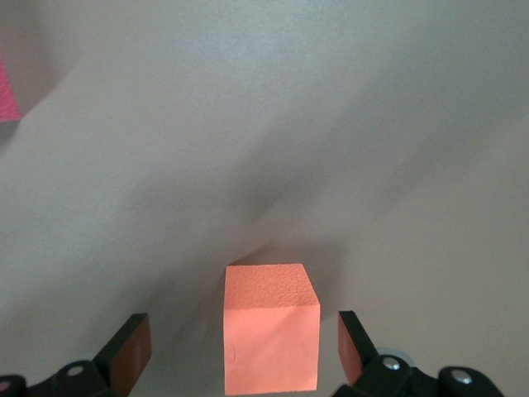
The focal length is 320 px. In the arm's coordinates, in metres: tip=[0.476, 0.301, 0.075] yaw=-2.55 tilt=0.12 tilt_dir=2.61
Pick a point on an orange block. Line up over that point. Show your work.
Orange block: at (270, 301)
Going straight down, the gripper lands at: (245, 298)
Gap right in the image ≈ 0.014 m
Gap up in the image ≈ -0.004 m
Image right, in the arm's axes = (cos(yaw), sin(yaw)) = (cos(-2.55), sin(-2.55)) = (-0.830, -0.558)
Image up, in the arm's axes = (-sin(yaw), cos(yaw)) = (0.558, -0.830)
Move = gap right × image right + gap up × image up = 0.014 × (-0.830, -0.558) + (-0.004) × (0.558, -0.830) = (-0.014, -0.004) m
Target = tip + move = (0.476, 0.301) + (-0.014, -0.004) = (0.462, 0.297) m
Length of the move = √((-0.014)² + (-0.004)²) = 0.015 m
Lined up already (within 0.02 m)? 0.015 < 0.02, so yes
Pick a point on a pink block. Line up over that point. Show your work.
Pink block: at (10, 113)
Going straight down, the gripper lands at: (245, 298)
Gap right in the image ≈ -0.140 m
Gap up in the image ≈ 0.104 m
Image right, in the arm's axes = (cos(yaw), sin(yaw)) = (cos(-2.55), sin(-2.55)) = (-0.830, -0.558)
Image up, in the arm's axes = (-sin(yaw), cos(yaw)) = (0.558, -0.830)
Move = gap right × image right + gap up × image up = -0.140 × (-0.830, -0.558) + 0.104 × (0.558, -0.830) = (0.174, -0.008) m
Target = tip + move = (0.476, 0.301) + (0.174, -0.008) = (0.650, 0.293) m
Length of the move = √(0.174² + (-0.008)²) = 0.174 m
Lined up already (within 0.02 m)? 0.174 ≥ 0.02, so no
